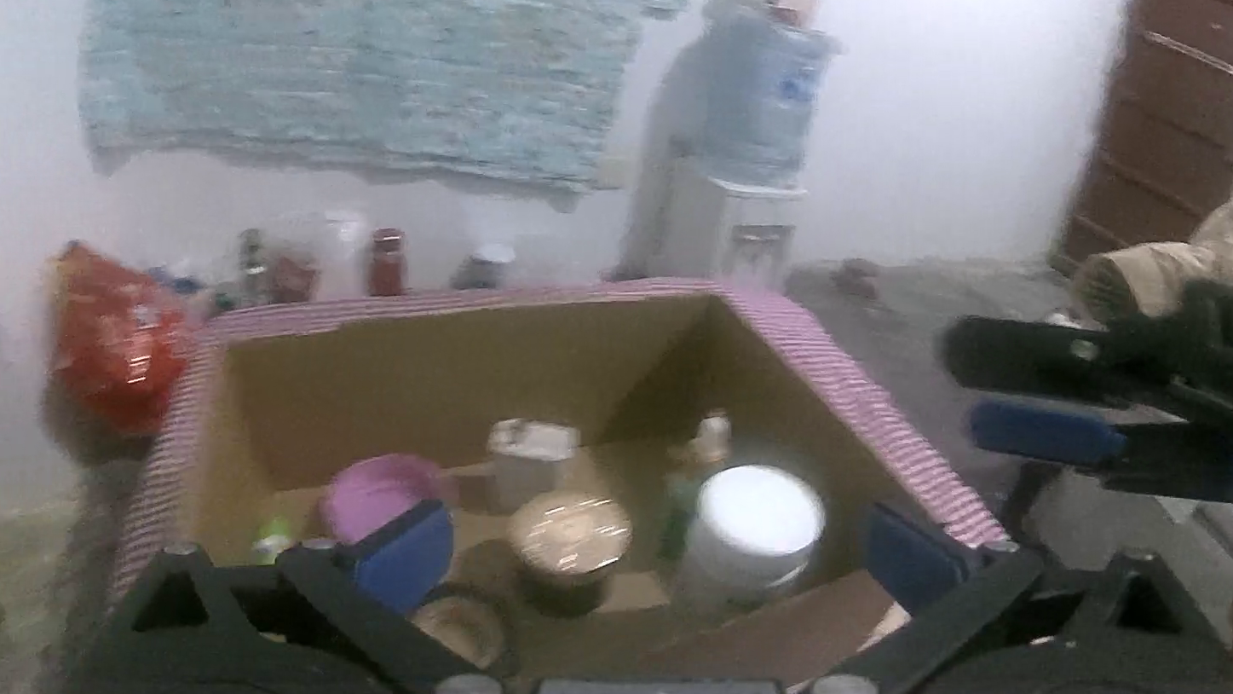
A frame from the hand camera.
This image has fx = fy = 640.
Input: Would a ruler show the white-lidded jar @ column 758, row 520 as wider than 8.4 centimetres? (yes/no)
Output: no
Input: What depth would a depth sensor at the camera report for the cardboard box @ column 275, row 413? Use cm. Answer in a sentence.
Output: I'd estimate 30 centimetres.
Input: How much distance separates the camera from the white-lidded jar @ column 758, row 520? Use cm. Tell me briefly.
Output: Roughly 23 centimetres.
